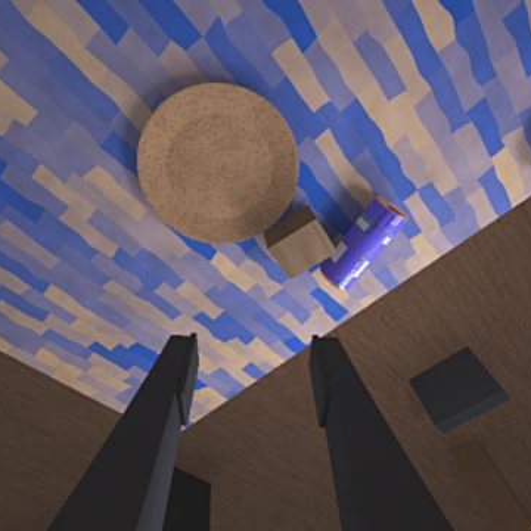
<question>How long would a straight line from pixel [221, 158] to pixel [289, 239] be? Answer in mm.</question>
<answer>~135 mm</answer>
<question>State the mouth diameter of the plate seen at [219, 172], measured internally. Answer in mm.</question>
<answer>~197 mm</answer>
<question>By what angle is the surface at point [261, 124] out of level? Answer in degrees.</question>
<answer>~19 degrees</answer>
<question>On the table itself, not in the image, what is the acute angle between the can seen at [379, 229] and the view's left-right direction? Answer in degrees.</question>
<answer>~58 degrees</answer>
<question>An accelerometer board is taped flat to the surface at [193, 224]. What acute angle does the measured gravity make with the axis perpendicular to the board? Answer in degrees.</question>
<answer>~21 degrees</answer>
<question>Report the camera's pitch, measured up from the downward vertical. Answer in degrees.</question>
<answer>~32 degrees</answer>
